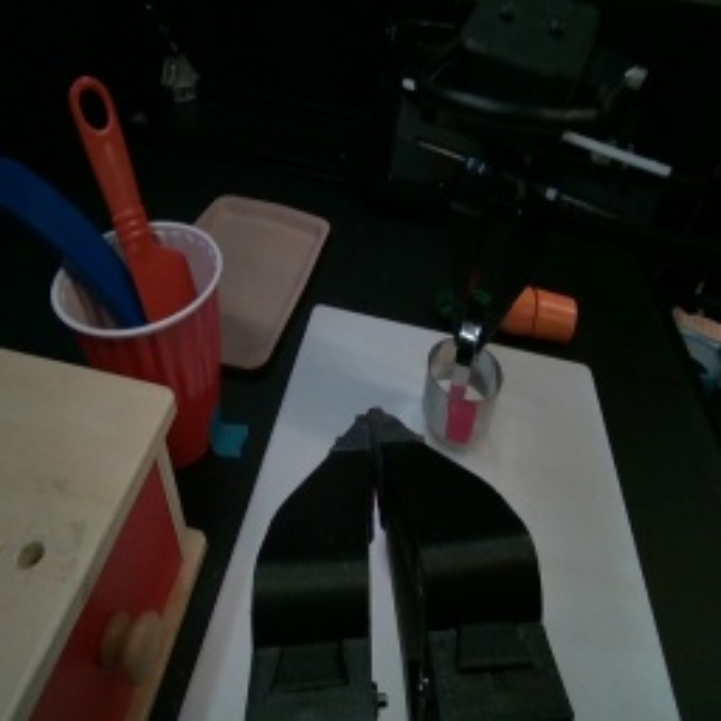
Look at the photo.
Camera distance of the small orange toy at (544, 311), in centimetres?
~40.6 centimetres
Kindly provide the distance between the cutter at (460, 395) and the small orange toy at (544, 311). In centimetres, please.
~15.5 centimetres
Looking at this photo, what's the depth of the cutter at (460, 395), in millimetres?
~302 millimetres
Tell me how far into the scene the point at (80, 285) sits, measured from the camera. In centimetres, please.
~26.7 centimetres
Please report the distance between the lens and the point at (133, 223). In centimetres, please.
~27.7 centimetres
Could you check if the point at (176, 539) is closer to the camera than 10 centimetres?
No
